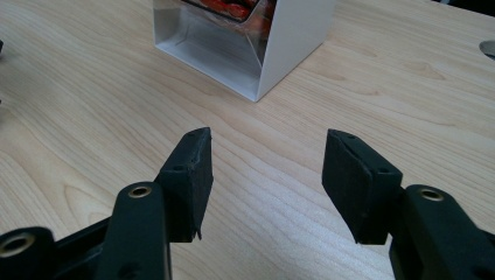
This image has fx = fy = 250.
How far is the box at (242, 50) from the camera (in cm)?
25.8
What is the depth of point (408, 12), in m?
0.33
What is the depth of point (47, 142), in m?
0.19
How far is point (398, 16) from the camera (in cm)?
32.1
